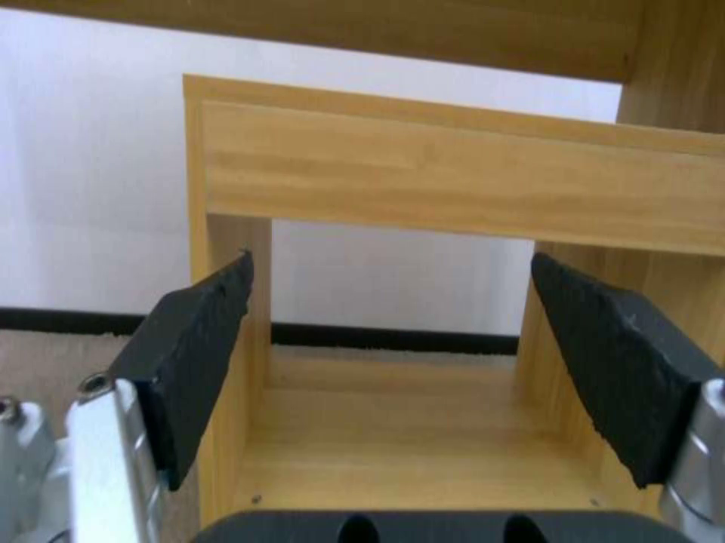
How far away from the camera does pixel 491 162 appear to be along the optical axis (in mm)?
350

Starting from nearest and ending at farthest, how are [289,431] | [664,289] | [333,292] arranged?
[664,289] < [289,431] < [333,292]

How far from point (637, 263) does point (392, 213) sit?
393mm

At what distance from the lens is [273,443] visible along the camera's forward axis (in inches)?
22.99

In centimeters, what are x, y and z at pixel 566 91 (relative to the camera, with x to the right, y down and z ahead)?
(52.8, -35.0, 94.4)

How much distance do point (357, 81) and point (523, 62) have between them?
410mm

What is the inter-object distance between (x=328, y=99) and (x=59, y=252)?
3.243 ft

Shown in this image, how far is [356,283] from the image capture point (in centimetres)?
102.0

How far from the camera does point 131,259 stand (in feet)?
3.176

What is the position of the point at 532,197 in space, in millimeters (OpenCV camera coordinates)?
(166, -54, 360)

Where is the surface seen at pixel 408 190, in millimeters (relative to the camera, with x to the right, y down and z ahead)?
(43, -57, 350)

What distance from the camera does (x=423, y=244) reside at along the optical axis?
3.311ft

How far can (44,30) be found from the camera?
0.836 meters

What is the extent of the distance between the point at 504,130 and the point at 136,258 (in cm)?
97.1

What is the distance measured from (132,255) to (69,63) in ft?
1.194

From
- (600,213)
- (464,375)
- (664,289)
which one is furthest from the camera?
(464,375)

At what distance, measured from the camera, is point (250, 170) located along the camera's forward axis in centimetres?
33.6

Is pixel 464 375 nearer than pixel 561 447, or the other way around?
pixel 561 447

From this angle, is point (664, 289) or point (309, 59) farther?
point (309, 59)

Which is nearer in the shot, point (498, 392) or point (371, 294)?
point (498, 392)

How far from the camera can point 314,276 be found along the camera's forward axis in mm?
1010

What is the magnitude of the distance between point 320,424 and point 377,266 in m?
0.451

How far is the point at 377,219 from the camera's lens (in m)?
0.353
